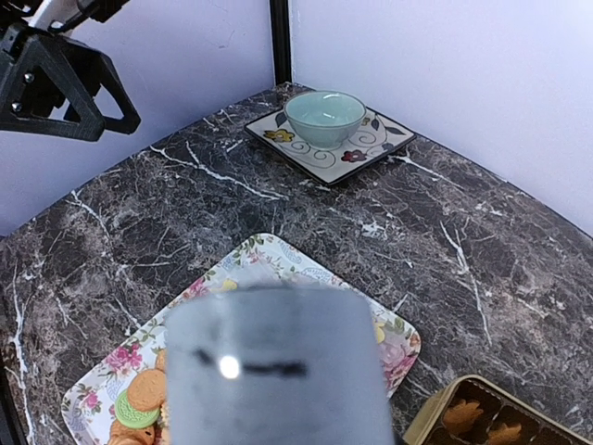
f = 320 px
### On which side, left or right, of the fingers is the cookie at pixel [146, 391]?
Left

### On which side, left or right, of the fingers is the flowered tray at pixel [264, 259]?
Left

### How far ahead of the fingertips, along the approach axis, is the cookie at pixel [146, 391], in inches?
3.2 in

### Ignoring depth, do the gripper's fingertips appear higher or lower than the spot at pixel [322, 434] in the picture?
Higher

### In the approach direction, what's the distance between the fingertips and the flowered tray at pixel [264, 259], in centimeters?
23.3 cm

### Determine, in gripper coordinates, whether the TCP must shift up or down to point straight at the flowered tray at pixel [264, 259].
Down

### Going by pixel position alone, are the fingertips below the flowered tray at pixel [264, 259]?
Yes

